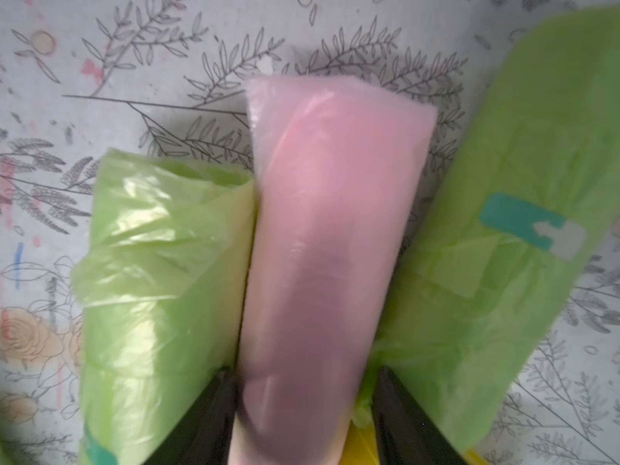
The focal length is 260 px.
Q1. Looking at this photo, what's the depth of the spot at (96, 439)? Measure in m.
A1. The depth is 0.082 metres.

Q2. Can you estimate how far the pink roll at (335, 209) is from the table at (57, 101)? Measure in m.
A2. My estimate is 0.124 metres.

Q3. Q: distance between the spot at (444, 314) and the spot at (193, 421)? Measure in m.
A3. Roughly 0.078 metres.

